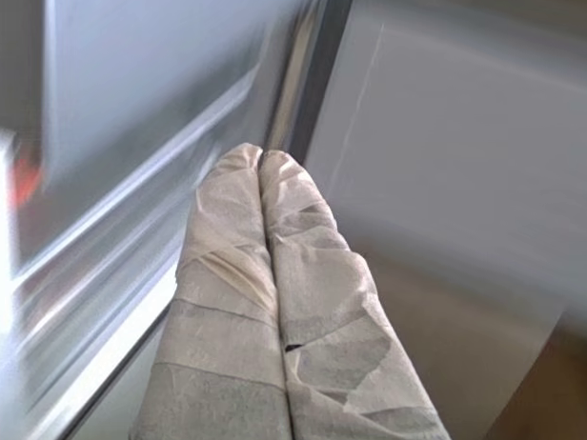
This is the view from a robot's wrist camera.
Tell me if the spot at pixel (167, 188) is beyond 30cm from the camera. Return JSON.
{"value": true}
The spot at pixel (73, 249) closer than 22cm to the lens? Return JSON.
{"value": false}
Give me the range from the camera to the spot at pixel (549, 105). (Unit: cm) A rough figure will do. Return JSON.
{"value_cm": 71}
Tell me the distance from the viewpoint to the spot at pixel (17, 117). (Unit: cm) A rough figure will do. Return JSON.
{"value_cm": 23}
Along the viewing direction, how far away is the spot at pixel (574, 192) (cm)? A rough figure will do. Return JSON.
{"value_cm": 75}
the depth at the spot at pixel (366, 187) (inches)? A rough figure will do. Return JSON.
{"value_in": 33}
